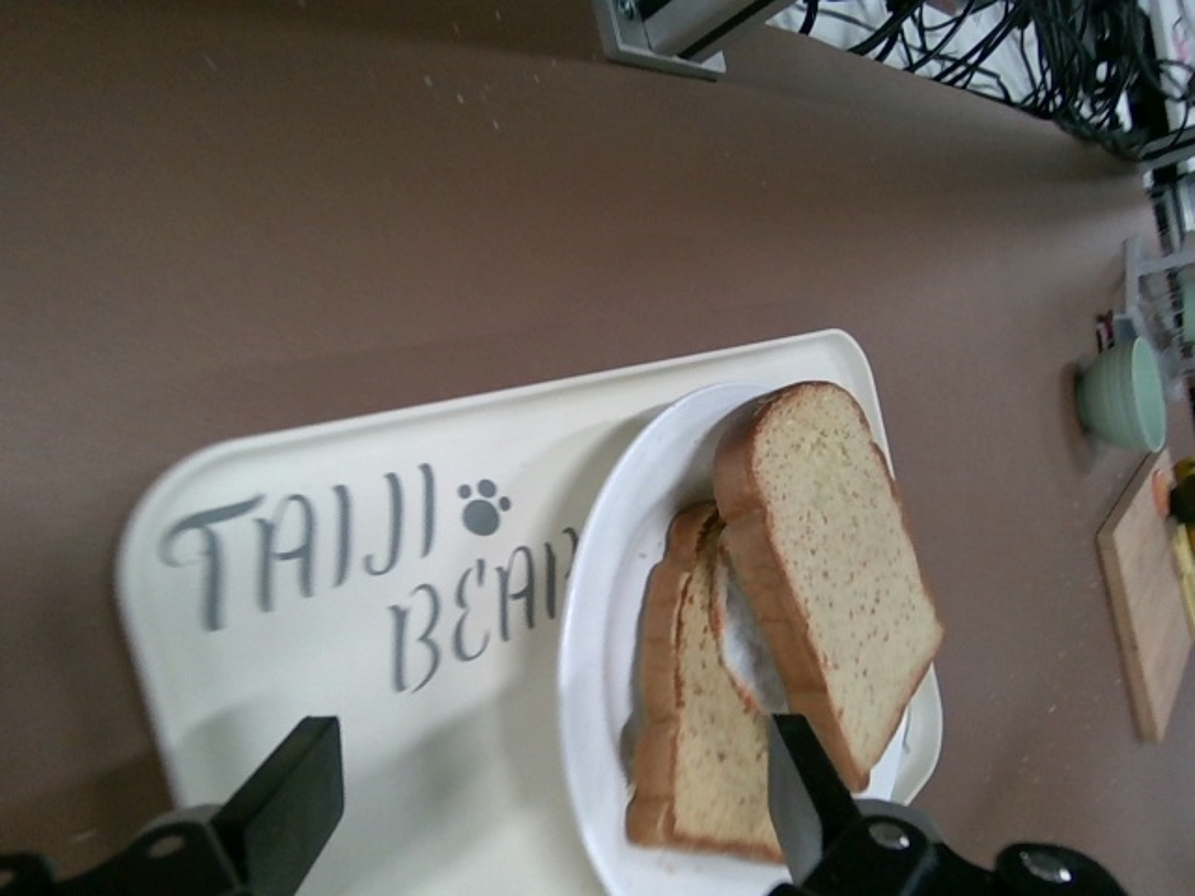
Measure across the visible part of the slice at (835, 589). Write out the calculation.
Real size ~ 14.3 cm
Edge pixels: (767, 396), (889, 739)
Size in pixels = sqrt((889 - 767)**2 + (739 - 396)**2) = 364 px
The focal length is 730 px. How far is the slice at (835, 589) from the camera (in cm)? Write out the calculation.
Depth = focal length * real size / size in pixels = 730 * 14.3 / 364 = 28.7 cm
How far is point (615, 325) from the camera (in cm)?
30.2
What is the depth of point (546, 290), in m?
0.279
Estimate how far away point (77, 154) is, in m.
0.180
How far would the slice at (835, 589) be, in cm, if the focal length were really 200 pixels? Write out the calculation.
Depth = focal length * real size / size in pixels = 200 * 14.3 / 364 = 7.9 cm
